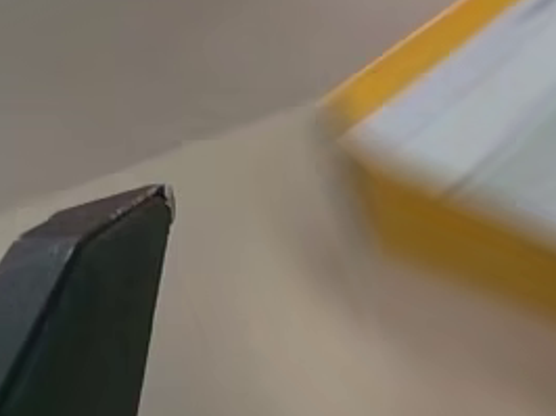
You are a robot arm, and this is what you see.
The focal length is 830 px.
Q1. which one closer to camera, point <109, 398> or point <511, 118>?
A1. point <109, 398>

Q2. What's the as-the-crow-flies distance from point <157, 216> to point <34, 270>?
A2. approximately 2 cm

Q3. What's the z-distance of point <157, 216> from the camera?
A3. approximately 10 cm

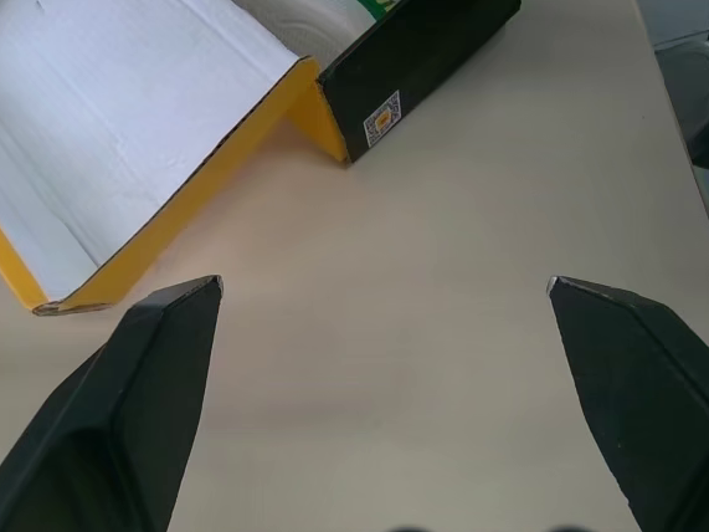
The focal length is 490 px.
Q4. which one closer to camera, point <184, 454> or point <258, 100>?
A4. point <184, 454>

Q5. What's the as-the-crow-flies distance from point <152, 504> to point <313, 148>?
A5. approximately 19 cm

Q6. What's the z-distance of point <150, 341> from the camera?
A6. approximately 7 cm

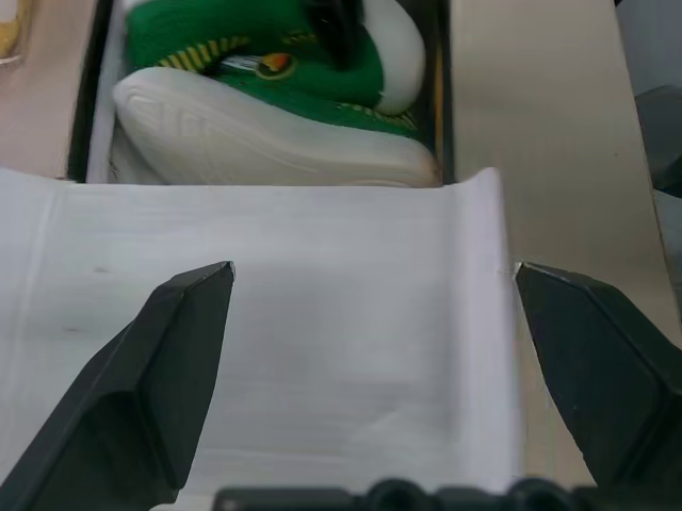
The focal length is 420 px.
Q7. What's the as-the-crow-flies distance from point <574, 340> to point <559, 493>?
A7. approximately 3 cm

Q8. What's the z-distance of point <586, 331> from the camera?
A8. approximately 7 cm

